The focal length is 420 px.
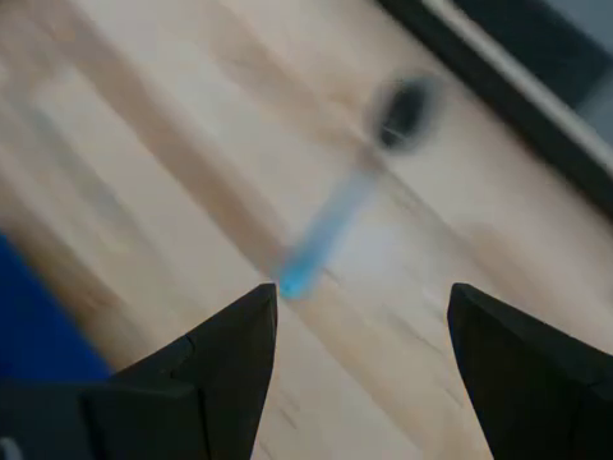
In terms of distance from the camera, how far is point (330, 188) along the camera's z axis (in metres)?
0.328

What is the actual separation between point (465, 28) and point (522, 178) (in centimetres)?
13.0

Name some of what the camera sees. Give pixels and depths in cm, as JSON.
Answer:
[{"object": "spoon", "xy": [351, 192], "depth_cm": 32.7}]

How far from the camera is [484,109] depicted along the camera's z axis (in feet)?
1.084

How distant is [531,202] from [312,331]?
0.656 ft

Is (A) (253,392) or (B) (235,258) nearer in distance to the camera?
(A) (253,392)

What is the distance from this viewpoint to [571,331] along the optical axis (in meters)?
0.300

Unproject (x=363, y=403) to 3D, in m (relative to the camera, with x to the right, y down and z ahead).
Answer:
(0.042, 0.128, 0.301)

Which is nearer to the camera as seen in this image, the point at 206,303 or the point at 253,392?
the point at 253,392

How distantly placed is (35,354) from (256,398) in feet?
1.014

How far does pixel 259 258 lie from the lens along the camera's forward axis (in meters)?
0.323

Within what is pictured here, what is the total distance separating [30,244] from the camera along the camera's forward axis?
13.23 inches

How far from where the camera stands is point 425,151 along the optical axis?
32.8 centimetres

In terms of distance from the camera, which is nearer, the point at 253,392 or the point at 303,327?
the point at 253,392

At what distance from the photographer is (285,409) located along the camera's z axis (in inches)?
11.94

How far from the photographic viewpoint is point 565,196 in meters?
0.316

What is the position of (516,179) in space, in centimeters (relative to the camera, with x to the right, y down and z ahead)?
(16.8, -4.0, 32.0)

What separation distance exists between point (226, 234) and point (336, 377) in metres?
0.138
